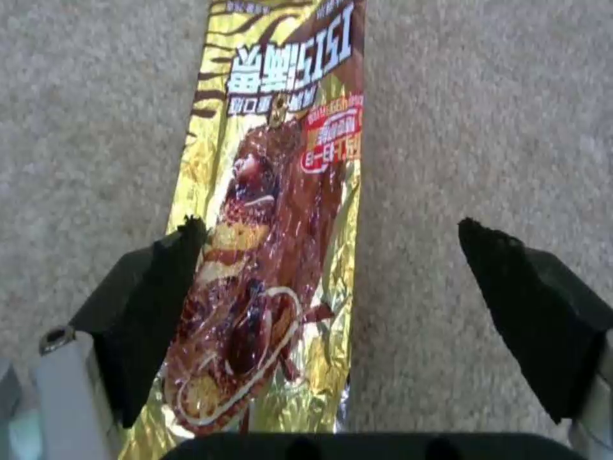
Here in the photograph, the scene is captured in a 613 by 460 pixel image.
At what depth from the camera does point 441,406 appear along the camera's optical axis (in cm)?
11.5

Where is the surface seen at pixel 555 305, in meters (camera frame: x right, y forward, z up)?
(0.064, 0.080, -0.015)

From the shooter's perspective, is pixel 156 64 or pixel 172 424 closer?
pixel 172 424

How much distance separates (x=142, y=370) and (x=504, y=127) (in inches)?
6.55

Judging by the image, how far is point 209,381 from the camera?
0.10 m

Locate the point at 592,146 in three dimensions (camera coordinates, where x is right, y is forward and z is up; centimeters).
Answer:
(14.2, 15.4, 3.1)

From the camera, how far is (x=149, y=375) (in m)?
0.08

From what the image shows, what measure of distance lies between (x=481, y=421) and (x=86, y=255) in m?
0.15

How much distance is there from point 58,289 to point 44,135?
0.146 ft

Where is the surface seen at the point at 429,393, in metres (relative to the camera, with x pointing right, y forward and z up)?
(0.046, 0.116, -0.046)

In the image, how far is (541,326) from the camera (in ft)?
0.28

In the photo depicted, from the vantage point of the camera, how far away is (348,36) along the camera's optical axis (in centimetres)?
12.9

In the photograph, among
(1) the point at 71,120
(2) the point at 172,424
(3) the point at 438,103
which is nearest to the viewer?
(2) the point at 172,424

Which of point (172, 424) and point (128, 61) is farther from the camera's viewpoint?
point (128, 61)

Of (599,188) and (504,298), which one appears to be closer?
(504,298)

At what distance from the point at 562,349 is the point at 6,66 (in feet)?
0.64

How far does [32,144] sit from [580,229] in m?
0.23

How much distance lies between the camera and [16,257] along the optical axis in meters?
0.10

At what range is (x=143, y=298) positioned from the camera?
0.271ft

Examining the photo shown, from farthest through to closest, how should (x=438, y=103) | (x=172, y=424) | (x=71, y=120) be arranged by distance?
(x=438, y=103) → (x=71, y=120) → (x=172, y=424)

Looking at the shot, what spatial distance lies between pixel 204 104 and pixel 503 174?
13.6 cm

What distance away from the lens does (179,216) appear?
0.12 m

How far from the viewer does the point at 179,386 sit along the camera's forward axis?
98 millimetres
